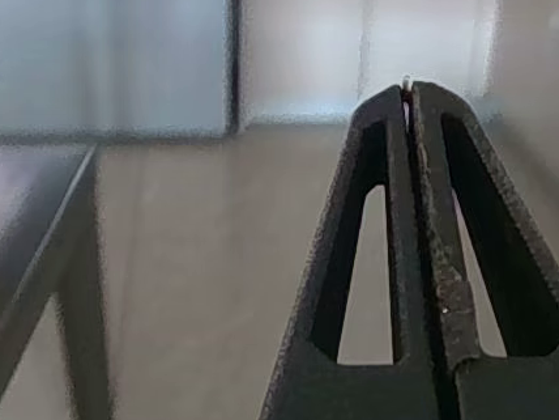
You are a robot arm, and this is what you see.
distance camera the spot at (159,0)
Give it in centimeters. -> It's roughly 212.0 centimeters from the lens.
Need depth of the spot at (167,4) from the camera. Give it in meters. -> It's about 2.126 meters away.
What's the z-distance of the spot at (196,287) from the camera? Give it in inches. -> The spot at (196,287) sits about 64.9 inches away.
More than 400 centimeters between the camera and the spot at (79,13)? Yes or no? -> No.
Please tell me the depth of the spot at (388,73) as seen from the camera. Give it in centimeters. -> Somewhere near 234.9 centimeters.
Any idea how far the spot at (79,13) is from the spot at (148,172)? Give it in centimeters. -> I get 44.5 centimeters.
